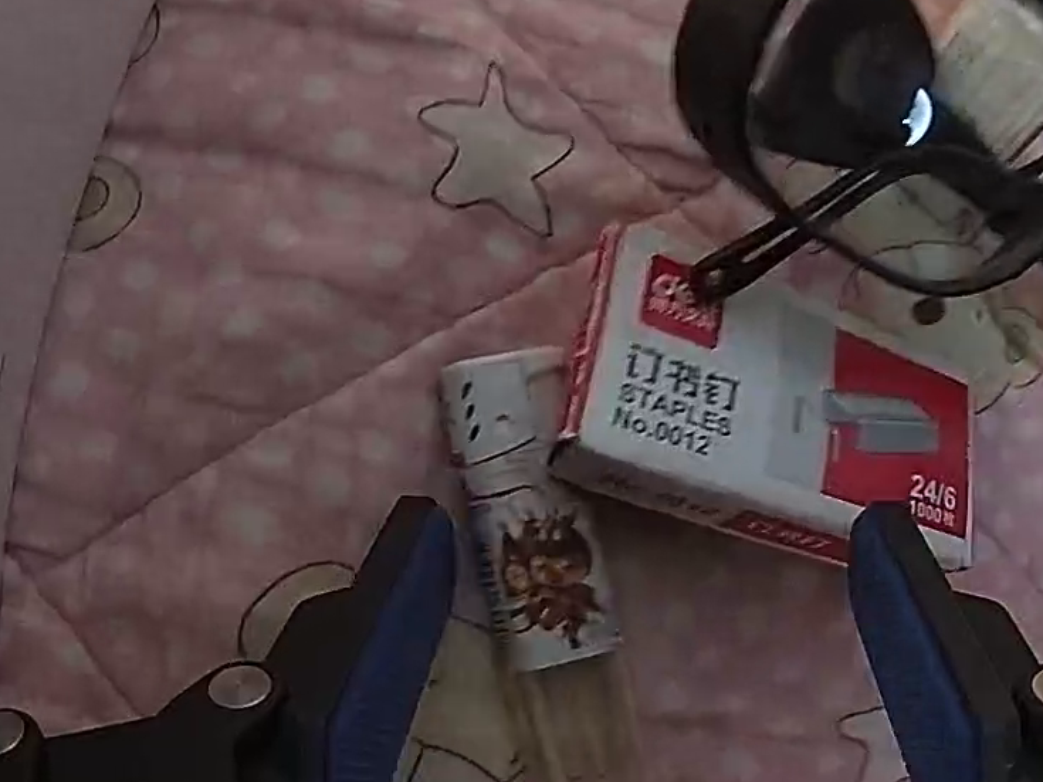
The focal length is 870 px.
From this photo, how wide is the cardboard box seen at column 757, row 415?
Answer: Approximately 0.038 m
